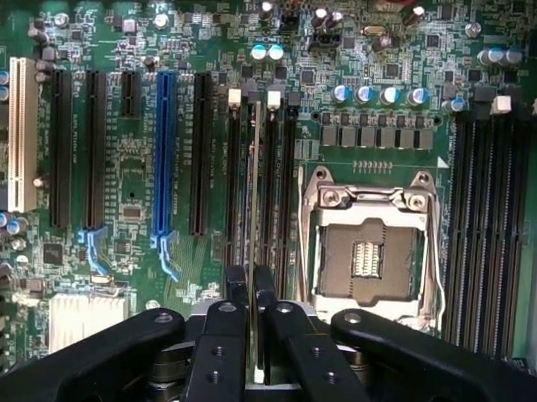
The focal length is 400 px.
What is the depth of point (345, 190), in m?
0.217
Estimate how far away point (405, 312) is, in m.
0.218
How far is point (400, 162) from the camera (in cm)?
21.8
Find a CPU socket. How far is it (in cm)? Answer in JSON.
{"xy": [367, 257], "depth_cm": 22.0}
